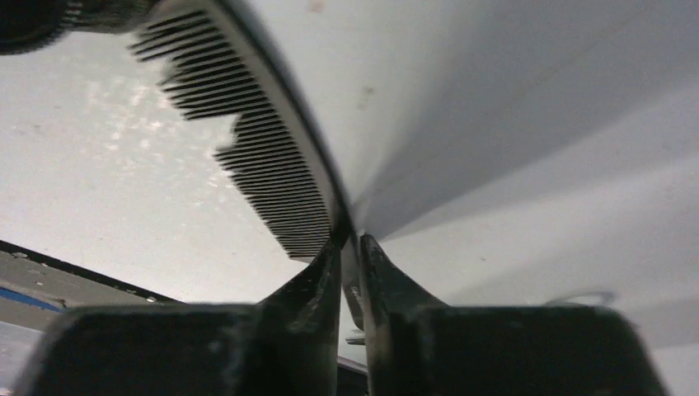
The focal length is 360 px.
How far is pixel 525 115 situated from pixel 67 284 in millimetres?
246

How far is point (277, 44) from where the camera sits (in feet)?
0.281

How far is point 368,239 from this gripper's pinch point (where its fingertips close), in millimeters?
18

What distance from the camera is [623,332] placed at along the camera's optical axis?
3.4 centimetres

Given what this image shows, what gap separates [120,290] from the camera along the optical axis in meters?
0.204

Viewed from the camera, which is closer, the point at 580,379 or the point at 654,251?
the point at 580,379

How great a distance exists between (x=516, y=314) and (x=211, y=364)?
2.9 cm

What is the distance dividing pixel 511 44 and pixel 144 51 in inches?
3.56

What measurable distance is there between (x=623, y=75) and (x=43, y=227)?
0.223m

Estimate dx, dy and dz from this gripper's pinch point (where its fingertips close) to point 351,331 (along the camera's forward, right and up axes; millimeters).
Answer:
(81, 0, -69)

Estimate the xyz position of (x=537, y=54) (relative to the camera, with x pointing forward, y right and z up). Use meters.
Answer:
(0.084, 0.044, 0.034)

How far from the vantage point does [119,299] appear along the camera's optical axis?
8.45 inches

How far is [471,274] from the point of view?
16.6 cm

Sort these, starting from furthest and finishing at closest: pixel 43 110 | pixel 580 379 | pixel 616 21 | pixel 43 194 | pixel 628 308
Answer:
pixel 628 308 > pixel 43 194 > pixel 43 110 > pixel 616 21 > pixel 580 379

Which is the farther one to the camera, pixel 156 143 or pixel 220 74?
pixel 156 143

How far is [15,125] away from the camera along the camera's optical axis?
0.369ft

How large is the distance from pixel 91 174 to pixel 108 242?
0.168ft

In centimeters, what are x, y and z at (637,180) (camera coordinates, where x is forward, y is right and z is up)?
(11.3, 9.2, 0.6)

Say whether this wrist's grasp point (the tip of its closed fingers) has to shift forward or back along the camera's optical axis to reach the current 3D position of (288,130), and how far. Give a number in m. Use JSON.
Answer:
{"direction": "back", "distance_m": 0.044}

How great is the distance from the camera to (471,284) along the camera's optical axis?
173 mm

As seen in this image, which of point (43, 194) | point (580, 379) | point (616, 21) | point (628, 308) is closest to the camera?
point (580, 379)

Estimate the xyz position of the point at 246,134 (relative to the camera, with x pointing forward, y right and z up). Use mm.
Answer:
(108, -32, 20)

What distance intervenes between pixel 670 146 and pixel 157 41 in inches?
5.64

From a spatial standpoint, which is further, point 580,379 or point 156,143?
point 156,143

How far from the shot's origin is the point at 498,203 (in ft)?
0.412

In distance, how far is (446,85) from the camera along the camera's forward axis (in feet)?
0.300

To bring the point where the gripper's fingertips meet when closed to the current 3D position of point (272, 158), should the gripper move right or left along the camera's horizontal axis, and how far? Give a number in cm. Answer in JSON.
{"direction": "left", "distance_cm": 2.5}
